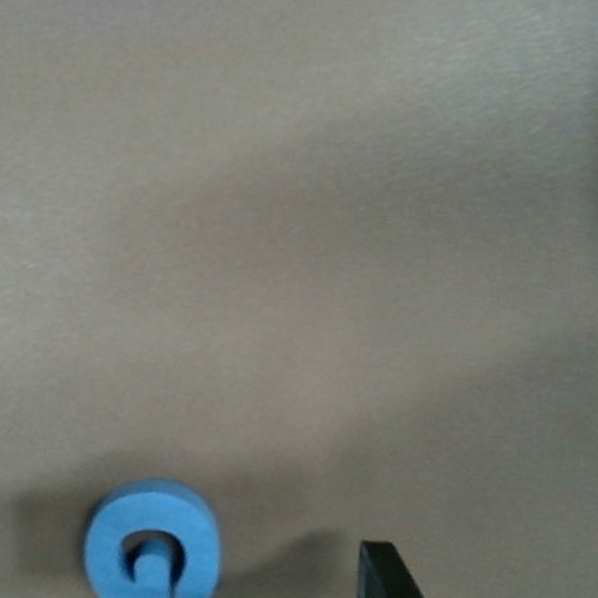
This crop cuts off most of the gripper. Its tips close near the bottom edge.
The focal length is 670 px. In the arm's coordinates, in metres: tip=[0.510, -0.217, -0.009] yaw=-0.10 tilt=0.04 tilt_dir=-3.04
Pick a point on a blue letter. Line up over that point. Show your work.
Blue letter: at (146, 547)
Where the gripper would land: (164, 572)
Offset right in the picture ≈ -0.003 m
Offset up in the picture ≈ 0.009 m
Picture right, in the arm's axes = (cos(yaw), sin(yaw)) = (cos(-0.10), sin(-0.10)) = (0.995, -0.100)
Picture up, in the arm's axes = (-sin(yaw), cos(yaw)) = (0.100, 0.995)
Move = offset right * picture right + offset up * picture up = -0.003 * (0.995, -0.100) + 0.009 * (0.100, 0.995) = (-0.002, 0.009) m
Target = tip + move = (0.510, -0.217) + (-0.002, 0.009) = (0.508, -0.208) m
Length of the move = sqrt((-0.002)^2 + 0.009^2) = 0.009 m
Lined up already (within 0.02 m)? 0.009 < 0.02, so yes
